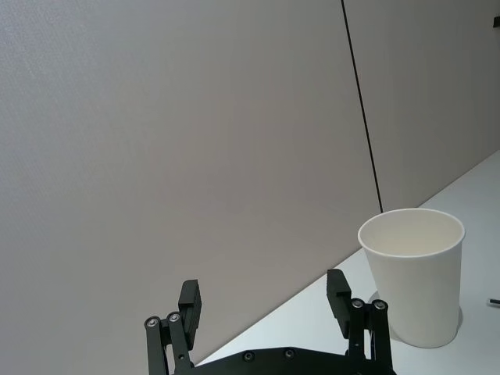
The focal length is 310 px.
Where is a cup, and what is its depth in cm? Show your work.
Pixel: (412, 245)
Edge pixels: (411, 208), (411, 344)
Size in the image = 344 − 208 = 136 px
Actual size ≈ 13.0 cm
Depth = focal length × actual size / size in the image = 310 × 13.0 / 136 = 29.6 cm
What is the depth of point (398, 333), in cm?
30.2
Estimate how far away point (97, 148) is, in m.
0.278
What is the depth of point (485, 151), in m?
0.643
